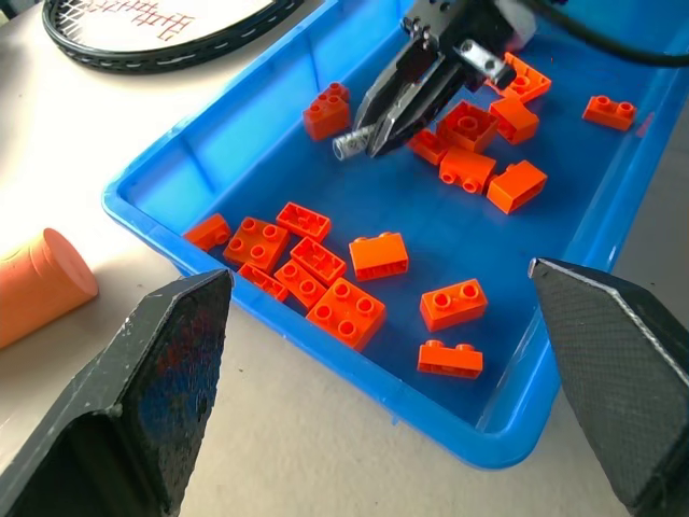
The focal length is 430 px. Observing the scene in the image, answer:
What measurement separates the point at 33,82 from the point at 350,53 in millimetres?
292

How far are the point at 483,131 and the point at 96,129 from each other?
290mm

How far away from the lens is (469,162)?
258 mm

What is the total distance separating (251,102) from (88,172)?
135 mm

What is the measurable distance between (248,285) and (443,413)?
95 mm

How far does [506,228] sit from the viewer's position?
0.804 ft

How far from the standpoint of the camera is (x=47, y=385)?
22.8 centimetres

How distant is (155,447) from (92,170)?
11.77 inches

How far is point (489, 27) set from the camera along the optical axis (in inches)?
8.93

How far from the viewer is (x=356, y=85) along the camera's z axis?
1.047ft

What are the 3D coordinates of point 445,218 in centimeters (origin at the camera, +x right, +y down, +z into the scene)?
(6.0, -2.5, 25.4)

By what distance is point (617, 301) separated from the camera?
2.76 inches

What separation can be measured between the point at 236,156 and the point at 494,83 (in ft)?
0.526

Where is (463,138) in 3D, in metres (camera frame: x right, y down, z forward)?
(0.074, -0.076, 0.264)

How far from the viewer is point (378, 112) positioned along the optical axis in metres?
0.261

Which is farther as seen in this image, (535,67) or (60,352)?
(535,67)

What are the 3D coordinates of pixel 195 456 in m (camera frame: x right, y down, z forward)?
(-0.027, 0.035, 0.076)

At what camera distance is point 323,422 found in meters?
0.210

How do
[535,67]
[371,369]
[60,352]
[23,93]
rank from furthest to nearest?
[23,93], [535,67], [60,352], [371,369]

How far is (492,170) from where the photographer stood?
0.839 feet

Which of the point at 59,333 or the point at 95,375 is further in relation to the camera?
the point at 59,333

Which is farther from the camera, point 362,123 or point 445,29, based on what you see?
point 362,123

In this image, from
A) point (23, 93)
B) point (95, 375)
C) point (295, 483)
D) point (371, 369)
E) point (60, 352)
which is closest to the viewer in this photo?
point (95, 375)
